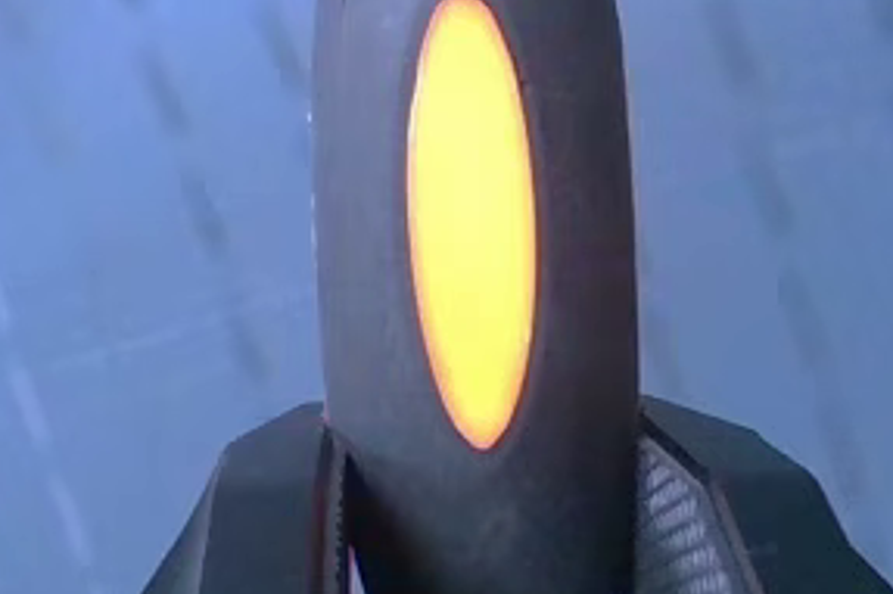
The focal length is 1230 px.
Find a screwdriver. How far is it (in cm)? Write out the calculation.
Location: (474, 349)
Edge pixels: (330, 424), (631, 411)
Size in the image = sqrt((631 - 330)**2 + (424 - 411)**2) = 301 px
Actual size ~ 2.1 cm
Depth = focal length * actual size / size in the image = 1230 * 2.1 / 301 = 8.6 cm
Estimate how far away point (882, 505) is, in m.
0.192
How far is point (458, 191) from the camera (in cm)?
8.5
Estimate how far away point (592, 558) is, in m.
0.086
